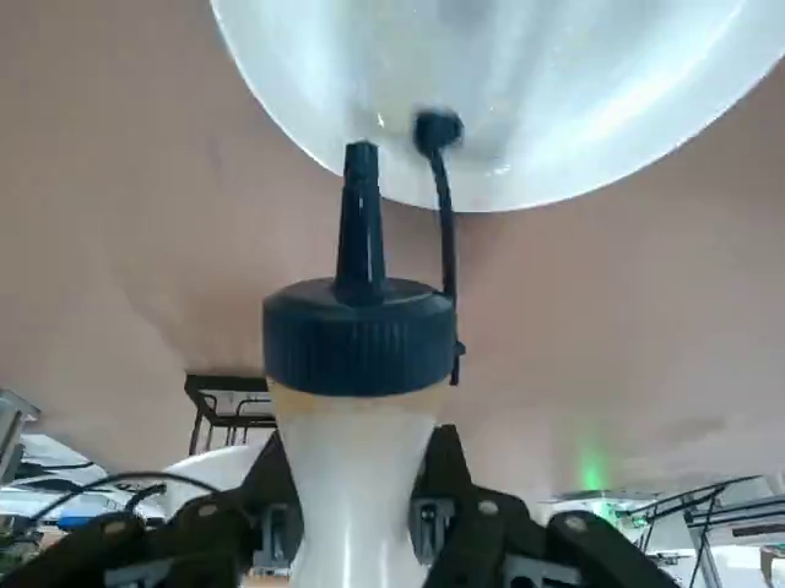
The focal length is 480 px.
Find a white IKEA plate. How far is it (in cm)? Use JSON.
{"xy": [573, 92], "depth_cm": 18.4}
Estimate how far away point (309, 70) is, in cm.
17.3
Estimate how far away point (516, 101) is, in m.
0.189
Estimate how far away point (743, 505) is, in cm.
155.0
